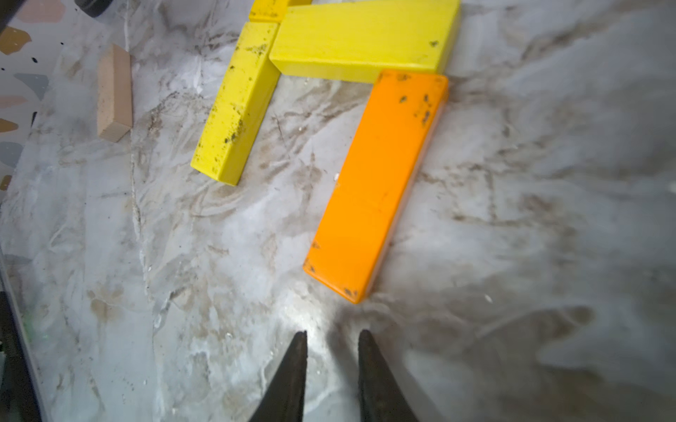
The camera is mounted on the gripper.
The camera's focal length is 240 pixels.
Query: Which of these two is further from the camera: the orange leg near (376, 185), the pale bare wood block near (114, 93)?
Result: pale bare wood block
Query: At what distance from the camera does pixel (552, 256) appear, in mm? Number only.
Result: 77
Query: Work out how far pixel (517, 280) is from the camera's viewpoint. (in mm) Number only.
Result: 80
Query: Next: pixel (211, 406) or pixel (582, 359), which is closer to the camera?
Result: pixel (582, 359)
